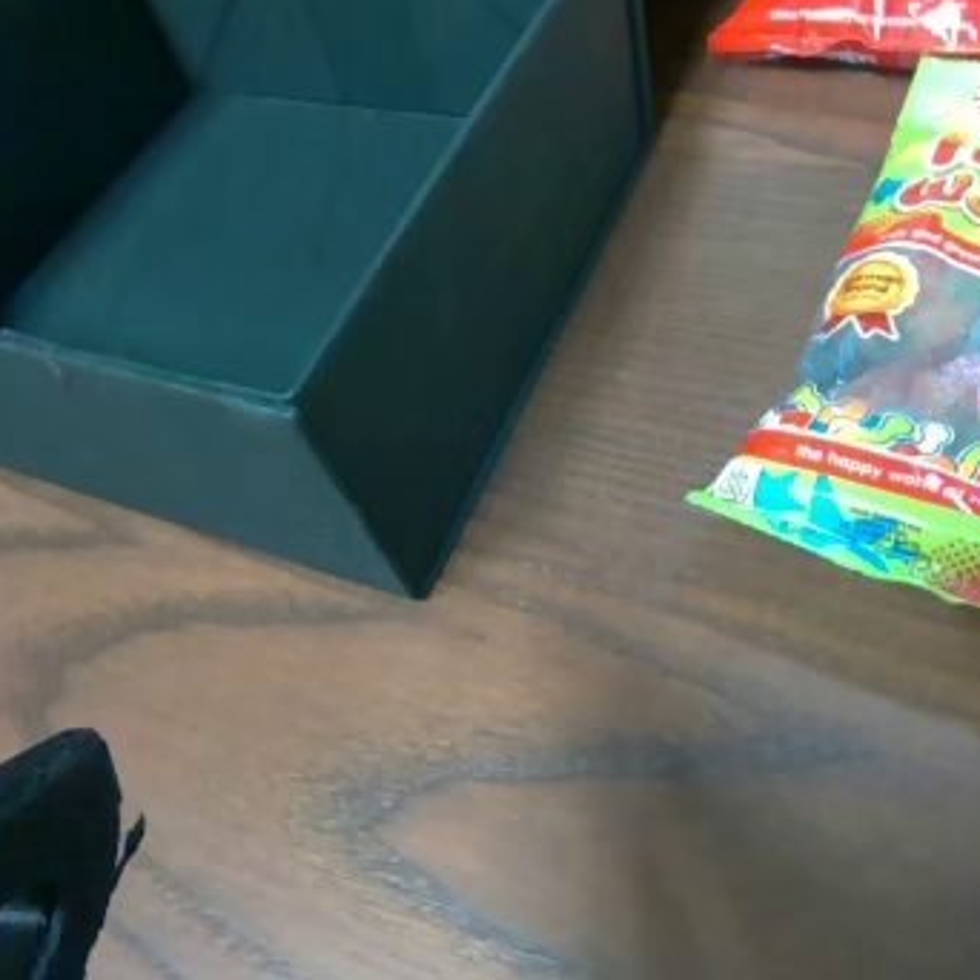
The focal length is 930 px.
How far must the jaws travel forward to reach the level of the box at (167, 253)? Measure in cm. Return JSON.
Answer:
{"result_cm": 25.0}
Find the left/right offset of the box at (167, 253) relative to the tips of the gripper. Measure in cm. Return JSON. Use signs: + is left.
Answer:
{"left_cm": 13.7}
